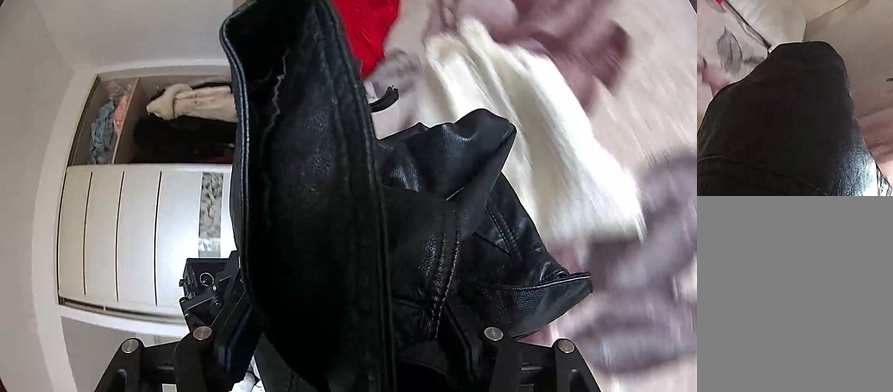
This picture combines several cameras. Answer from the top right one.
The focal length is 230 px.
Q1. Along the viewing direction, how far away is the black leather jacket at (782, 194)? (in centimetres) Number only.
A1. 8.5

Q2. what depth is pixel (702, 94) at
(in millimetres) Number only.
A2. 463

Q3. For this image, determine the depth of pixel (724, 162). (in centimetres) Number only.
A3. 9.7

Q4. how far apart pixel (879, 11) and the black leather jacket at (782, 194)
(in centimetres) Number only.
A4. 129.6

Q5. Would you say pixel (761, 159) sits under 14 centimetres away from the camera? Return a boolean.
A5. true

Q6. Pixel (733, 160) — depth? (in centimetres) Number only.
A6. 9.6

